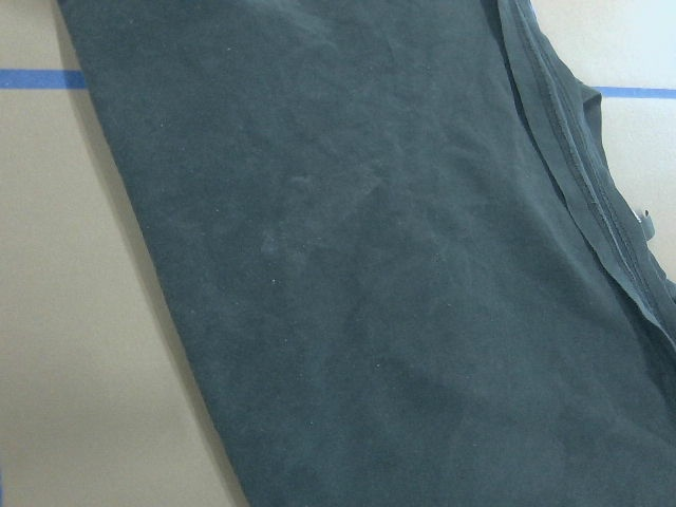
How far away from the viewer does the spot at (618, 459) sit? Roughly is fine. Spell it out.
Three hundred thirteen millimetres.

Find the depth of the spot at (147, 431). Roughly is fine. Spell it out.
Two hundred thirteen millimetres.

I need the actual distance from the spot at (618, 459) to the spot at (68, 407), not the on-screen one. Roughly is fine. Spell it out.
Three hundred eighteen millimetres.

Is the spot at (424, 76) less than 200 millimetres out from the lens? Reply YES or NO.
NO.

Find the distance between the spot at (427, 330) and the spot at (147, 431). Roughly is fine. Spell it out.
One hundred fifty-four millimetres.

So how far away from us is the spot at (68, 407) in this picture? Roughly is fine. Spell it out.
Two hundred three millimetres.

